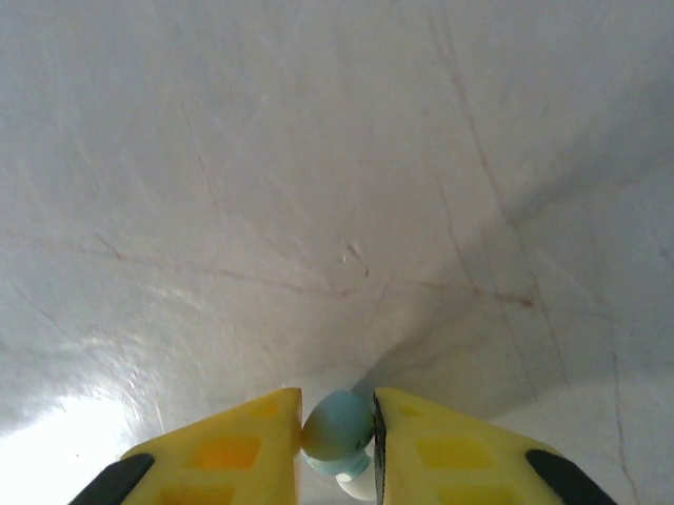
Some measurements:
Question: Let me know the depth of point <520, 456>. I need it in centimeters. A rough figure will do. Digits only.
Answer: 6

Question: Let me know the depth of point <359, 218>. I need it in centimeters. A rough figure will do. Digits only.
Answer: 8

Question: Let me know the depth of the teal earbud located at <337, 423>. I need it in centimeters. A rough figure will do. Digits only.
Answer: 9

Question: Let me know the depth of point <367, 19>. I need it in centimeters. A rough figure will do. Digits only.
Answer: 7

Question: Let me know the depth of point <198, 32>. I need it in centimeters. A rough figure will do. Digits only.
Answer: 8

Question: Let me know the depth of point <224, 421>. I need it in centimeters. A rough figure will do. Digits only.
Answer: 7

Question: Depth of point <551, 154> from the viewer? I need it in centimeters. A rough figure will do. Digits only.
Answer: 7

Question: Depth reading at point <651, 142>? I need it in centimeters. A rough figure will do. Digits only.
Answer: 6

